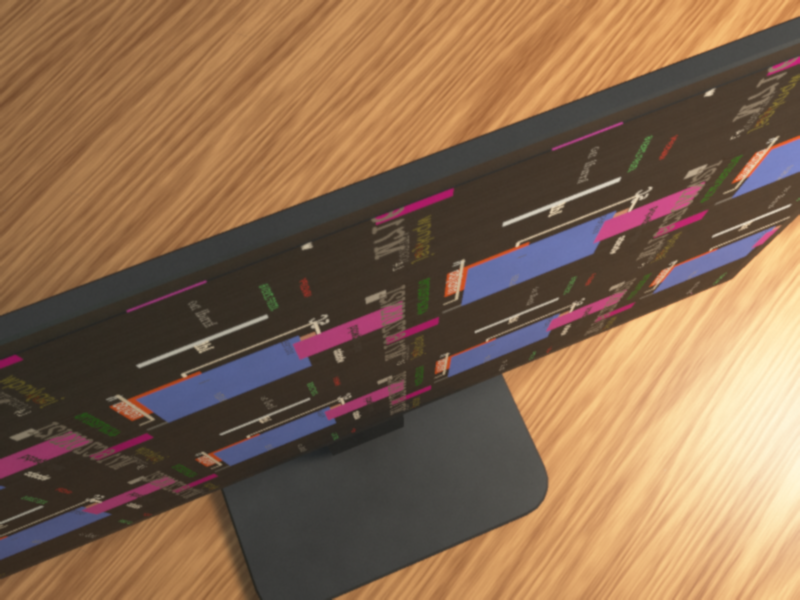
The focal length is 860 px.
Need depth of pixel x=16, y=17 from the camera. (Unit: millimetres)
753 millimeters
depth check: pixel x=41, y=33 beyond the monitor at x=389, y=330?
yes
Which is at a greater distance from the camera, pixel x=435, y=438 or pixel x=89, y=403?
pixel x=435, y=438
I'd like the distance from the camera to pixel x=495, y=264. (Unit: millimetres)
325 millimeters
Now find how far pixel x=148, y=66 is from the monitor at x=389, y=330. (Unit: millimetres)
489 millimeters
Which has the larger distance to the camera, pixel x=148, y=66 or pixel x=267, y=508?
pixel x=148, y=66
